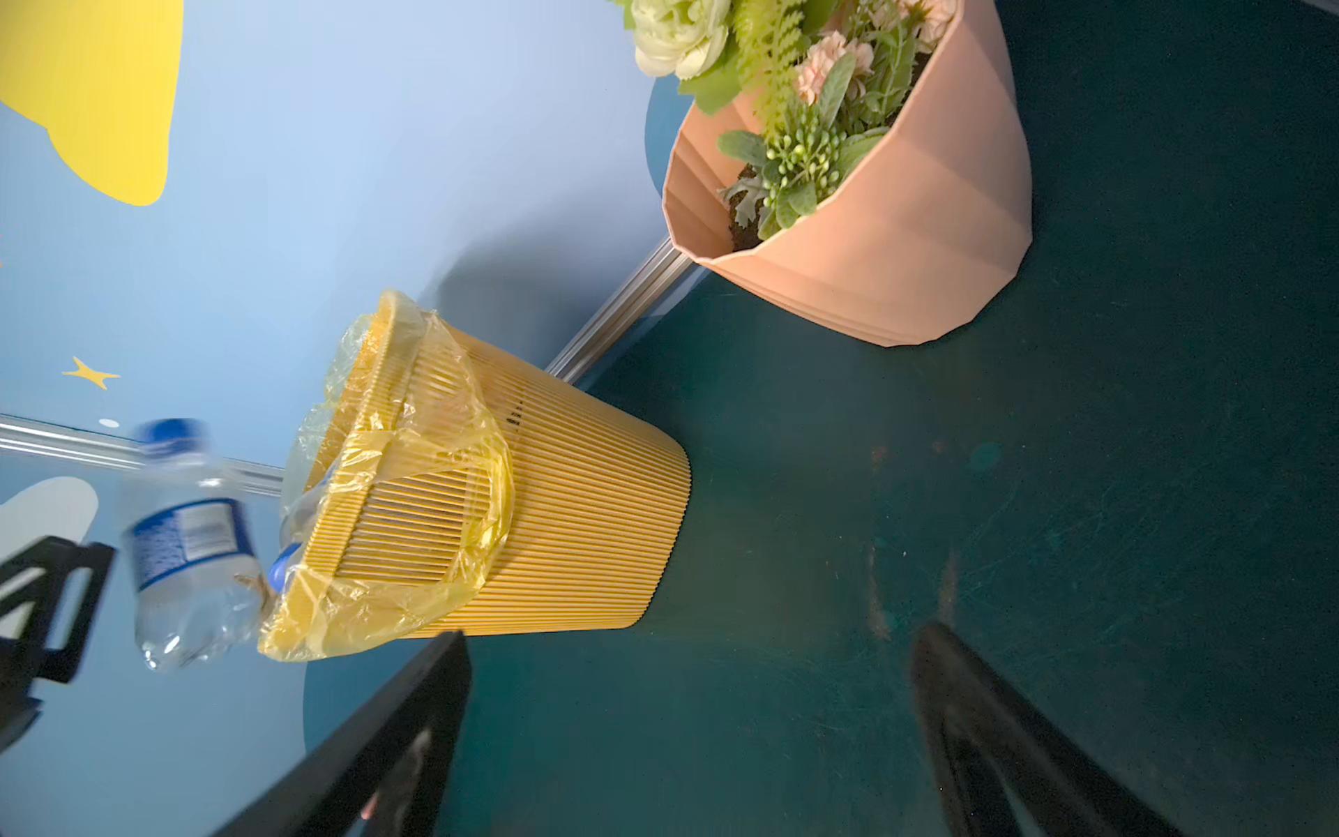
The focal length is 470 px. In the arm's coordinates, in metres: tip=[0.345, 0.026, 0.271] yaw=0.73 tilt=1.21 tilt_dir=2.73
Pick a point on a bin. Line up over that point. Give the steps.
Bin: pixel (565, 522)
Where the gripper would land: (1039, 672)
Offset right in the picture ~ -0.270 m
Offset up in the picture ~ 0.109 m
Picture right, in the arm's axes = (cos(yaw), sin(yaw)) = (cos(0.73), sin(0.73)) = (0.745, 0.667)
Picture up, in the arm's axes = (-sin(yaw), cos(yaw)) = (-0.667, 0.745)
Move = offset right * picture right + offset up * picture up = -0.270 * (0.745, 0.667) + 0.109 * (-0.667, 0.745) = (-0.274, -0.099) m
Goal = tip + move = (0.345, 0.026) + (-0.274, -0.099) = (0.071, -0.073) m
Distance to move = sqrt((-0.274)**2 + (-0.099)**2) = 0.291 m
Lined up before moving (within 0.02 m)? 0.291 >= 0.02, so no
